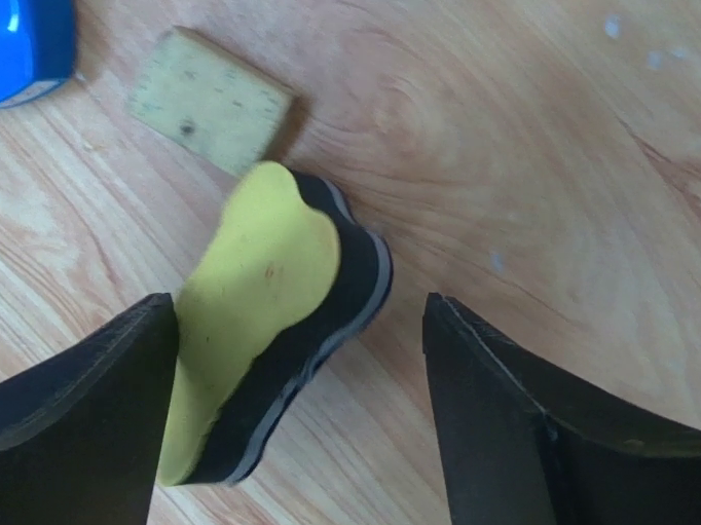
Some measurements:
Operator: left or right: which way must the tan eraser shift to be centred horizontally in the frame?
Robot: right
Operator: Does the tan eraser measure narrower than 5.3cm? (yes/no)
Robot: Yes
